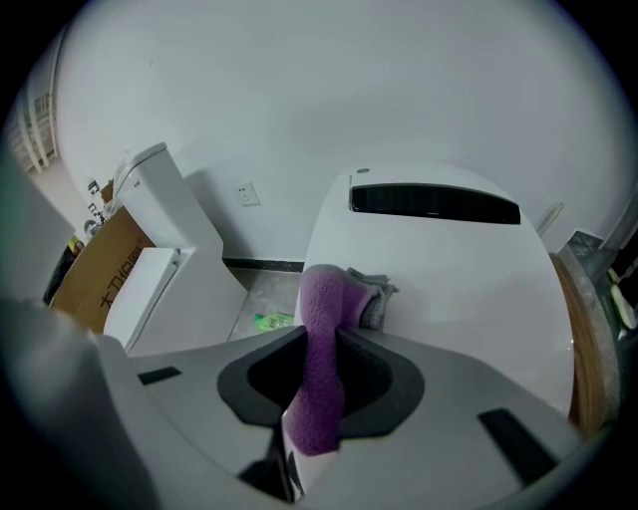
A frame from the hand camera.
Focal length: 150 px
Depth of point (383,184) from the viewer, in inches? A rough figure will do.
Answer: around 7 in
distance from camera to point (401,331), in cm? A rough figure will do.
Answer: around 11 cm
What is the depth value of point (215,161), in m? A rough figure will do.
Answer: around 0.39 m
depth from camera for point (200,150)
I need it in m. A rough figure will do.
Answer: around 0.36 m
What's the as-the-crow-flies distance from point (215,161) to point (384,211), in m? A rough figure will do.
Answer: around 0.53 m
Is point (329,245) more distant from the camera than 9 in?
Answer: no
